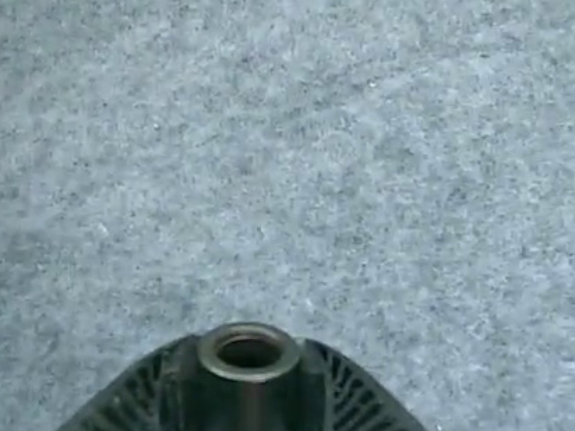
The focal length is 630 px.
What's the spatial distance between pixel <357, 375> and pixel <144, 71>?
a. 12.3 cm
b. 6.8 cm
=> a. 12.3 cm
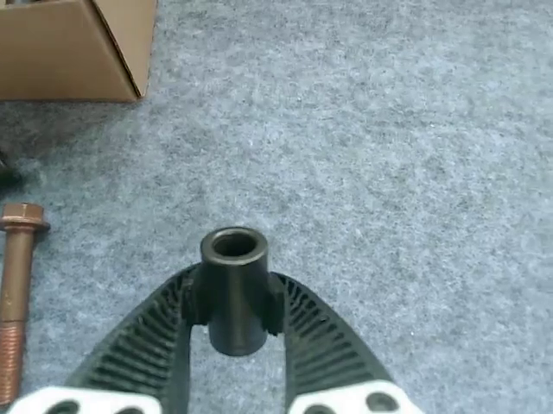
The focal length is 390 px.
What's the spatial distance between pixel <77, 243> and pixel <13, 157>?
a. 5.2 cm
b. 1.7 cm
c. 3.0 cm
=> a. 5.2 cm
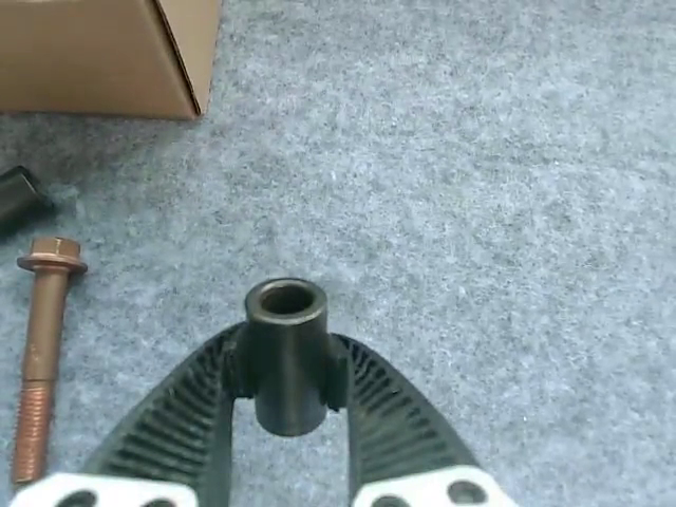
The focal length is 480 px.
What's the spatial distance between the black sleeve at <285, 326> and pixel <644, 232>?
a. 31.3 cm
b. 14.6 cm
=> b. 14.6 cm
